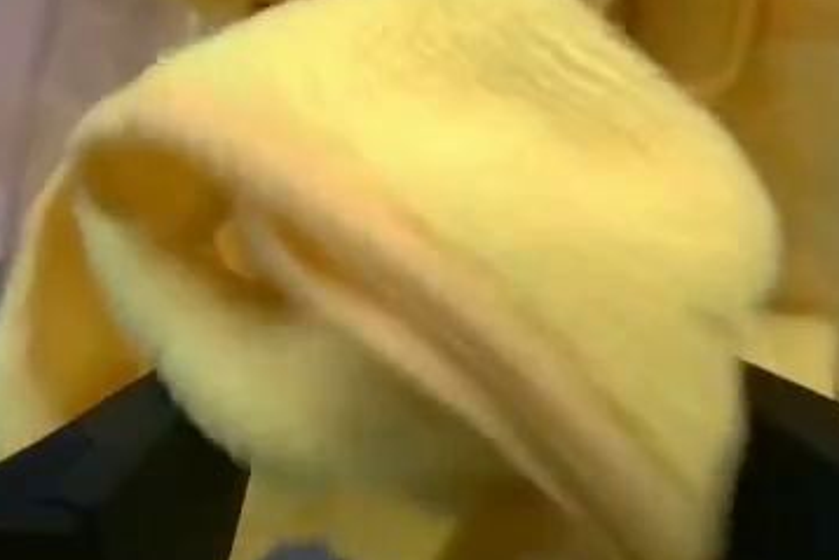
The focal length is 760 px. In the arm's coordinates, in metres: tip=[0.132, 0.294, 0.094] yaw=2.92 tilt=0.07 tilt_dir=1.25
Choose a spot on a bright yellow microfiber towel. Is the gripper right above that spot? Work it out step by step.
Bright yellow microfiber towel: at (401, 219)
Spot straight below the gripper: (421, 129)
Error right in the picture ≈ -0.008 m
Error up in the picture ≈ 0.034 m (measured in the arm's xy plane; from this camera angle, the point appears below the landing spot)
Picture right, in the arm's axes = (cos(yaw), sin(yaw)) = (cos(2.92), sin(2.92)) = (-0.976, 0.220)
Picture up, in the arm's axes = (-sin(yaw), cos(yaw)) = (-0.220, -0.976)
Move = error right × picture right + error up × picture up = -0.008 × (-0.976, 0.220) + 0.034 × (-0.220, -0.976) = (0.000, -0.035) m
New position = tip + move = (0.132, 0.294) + (0.000, -0.035) = (0.132, 0.259) m
Distance to move = √(0.000² + (-0.035)²) = 0.035 m
Lined up (within 0.02 m)? 0.035 ≥ 0.02, so no
